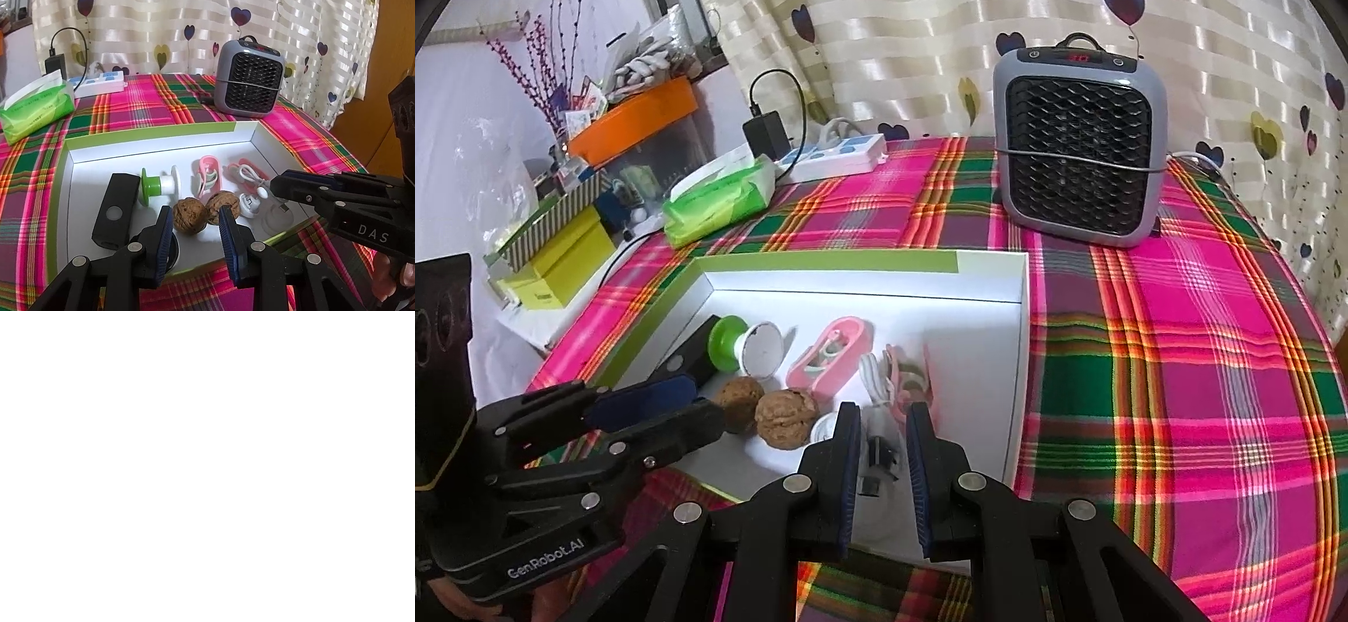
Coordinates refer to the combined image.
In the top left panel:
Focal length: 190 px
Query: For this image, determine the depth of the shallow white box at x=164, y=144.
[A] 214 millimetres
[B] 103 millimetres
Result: A
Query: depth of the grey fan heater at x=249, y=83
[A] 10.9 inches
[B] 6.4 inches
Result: A
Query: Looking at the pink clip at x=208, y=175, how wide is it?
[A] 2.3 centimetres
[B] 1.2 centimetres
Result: A
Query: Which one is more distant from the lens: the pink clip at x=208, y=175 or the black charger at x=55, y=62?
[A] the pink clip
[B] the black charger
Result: B
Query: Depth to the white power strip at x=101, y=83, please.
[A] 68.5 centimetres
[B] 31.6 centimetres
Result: B
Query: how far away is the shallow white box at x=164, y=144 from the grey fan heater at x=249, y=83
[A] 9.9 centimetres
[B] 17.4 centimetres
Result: B
